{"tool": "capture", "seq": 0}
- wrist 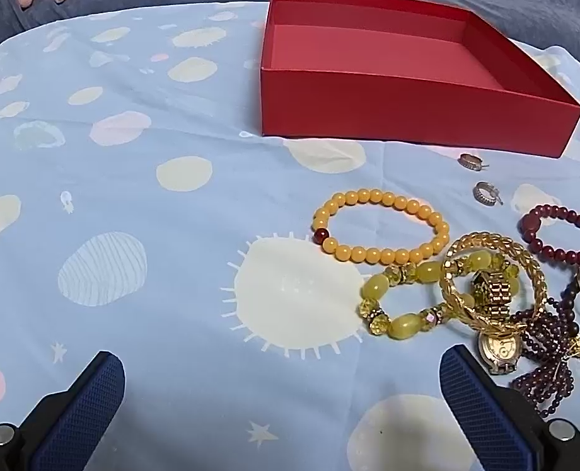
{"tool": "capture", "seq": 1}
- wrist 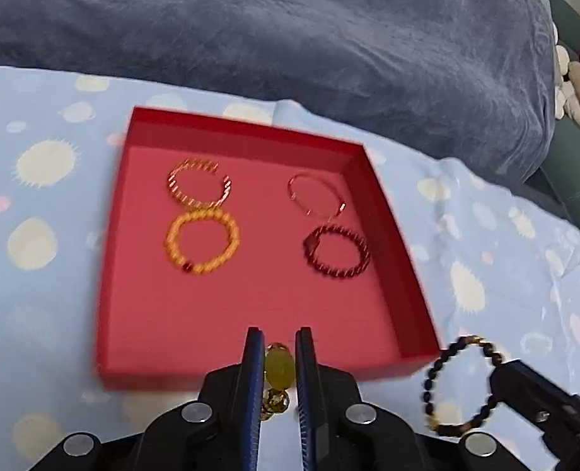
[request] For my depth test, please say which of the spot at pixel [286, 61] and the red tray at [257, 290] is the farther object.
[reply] the spot at pixel [286, 61]
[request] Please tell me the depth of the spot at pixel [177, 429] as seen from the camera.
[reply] 6.8 centimeters
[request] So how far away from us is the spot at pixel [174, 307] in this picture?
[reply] 27.3 centimeters
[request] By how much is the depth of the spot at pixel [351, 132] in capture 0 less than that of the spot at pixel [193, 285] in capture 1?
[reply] 4.2 centimeters
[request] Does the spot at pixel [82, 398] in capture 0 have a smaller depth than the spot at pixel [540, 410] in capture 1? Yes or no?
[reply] yes
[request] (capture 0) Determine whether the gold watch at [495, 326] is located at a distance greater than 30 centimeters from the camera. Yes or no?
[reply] no
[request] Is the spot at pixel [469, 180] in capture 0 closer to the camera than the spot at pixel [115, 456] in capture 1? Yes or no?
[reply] no
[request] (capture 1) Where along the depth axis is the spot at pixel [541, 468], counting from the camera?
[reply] 28.1 centimeters
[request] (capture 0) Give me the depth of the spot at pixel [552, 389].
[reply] 13.4 centimeters
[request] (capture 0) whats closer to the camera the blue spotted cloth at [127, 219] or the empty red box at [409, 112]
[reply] the blue spotted cloth
